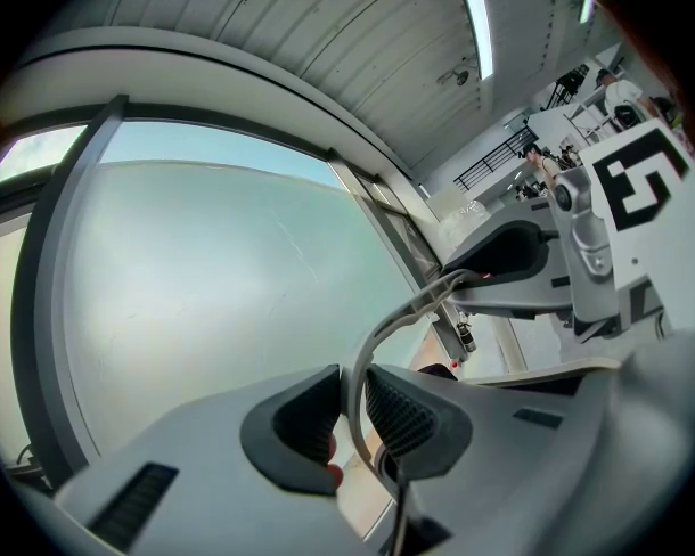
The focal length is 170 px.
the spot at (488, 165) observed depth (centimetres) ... 347.4
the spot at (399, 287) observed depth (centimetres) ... 109.9
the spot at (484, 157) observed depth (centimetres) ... 345.1
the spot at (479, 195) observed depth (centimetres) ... 387.3
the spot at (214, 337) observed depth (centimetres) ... 35.2
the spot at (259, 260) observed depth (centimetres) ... 54.2
